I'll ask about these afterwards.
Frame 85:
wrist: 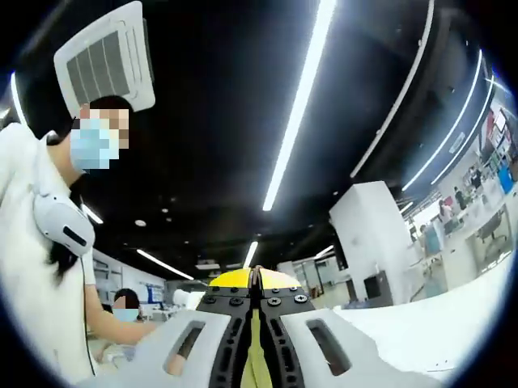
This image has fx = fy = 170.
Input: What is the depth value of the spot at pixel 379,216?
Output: 2.47 metres
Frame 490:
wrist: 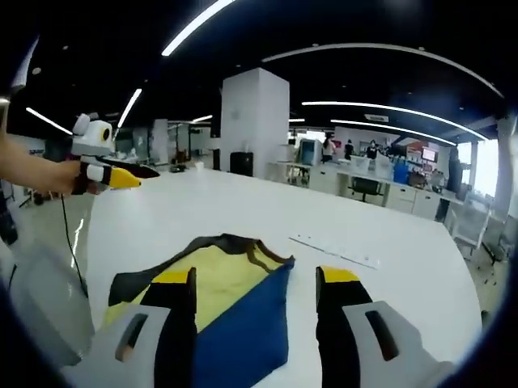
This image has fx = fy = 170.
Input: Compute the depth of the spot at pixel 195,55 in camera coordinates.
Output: 2.20 metres
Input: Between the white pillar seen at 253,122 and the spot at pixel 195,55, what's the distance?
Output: 1.77 metres
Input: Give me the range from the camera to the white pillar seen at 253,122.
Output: 2.89 metres
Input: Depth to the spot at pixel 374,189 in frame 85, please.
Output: 2.83 metres
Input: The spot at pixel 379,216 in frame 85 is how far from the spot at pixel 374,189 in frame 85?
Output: 0.65 metres
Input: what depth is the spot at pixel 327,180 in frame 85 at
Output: 2.98 metres
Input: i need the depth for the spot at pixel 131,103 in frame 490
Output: 3.64 metres
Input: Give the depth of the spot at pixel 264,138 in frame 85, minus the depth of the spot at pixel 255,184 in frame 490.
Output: 0.96 metres
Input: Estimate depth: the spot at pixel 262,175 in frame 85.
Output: 2.68 metres
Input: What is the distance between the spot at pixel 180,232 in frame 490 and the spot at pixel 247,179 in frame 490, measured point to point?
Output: 0.89 metres
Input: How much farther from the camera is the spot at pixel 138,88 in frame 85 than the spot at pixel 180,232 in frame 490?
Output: 0.35 metres
